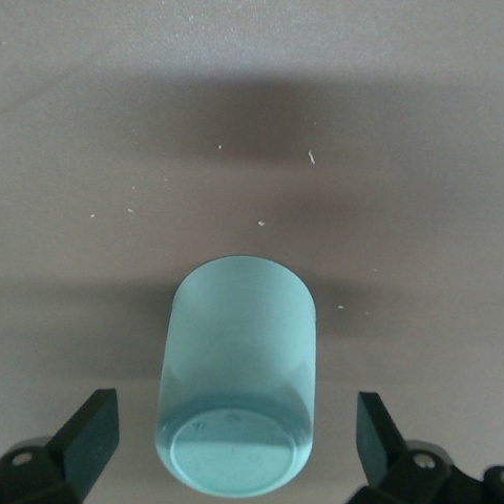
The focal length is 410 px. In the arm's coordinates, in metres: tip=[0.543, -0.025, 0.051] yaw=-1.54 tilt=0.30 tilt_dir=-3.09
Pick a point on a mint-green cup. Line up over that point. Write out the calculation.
Mint-green cup: at (236, 383)
Spot straight below the gripper: (241, 401)
Error right in the picture ≈ 0.001 m
Error up in the picture ≈ 0.028 m
Picture right, in the arm's axes = (cos(yaw), sin(yaw)) = (cos(-1.54), sin(-1.54)) = (0.031, -1.000)
Picture up, in the arm's axes = (-sin(yaw), cos(yaw)) = (1.000, 0.031)
Move = error right * picture right + error up * picture up = 0.001 * (0.031, -1.000) + 0.028 * (1.000, 0.031) = (0.028, 0.000) m
New position = tip + move = (0.543, -0.025) + (0.028, 0.000) = (0.571, -0.025) m
Length of the move = sqrt(0.028^2 + 0.000^2) = 0.028 m
Lined up to begin with (within 0.02 m)? 0.028 >= 0.02, so no
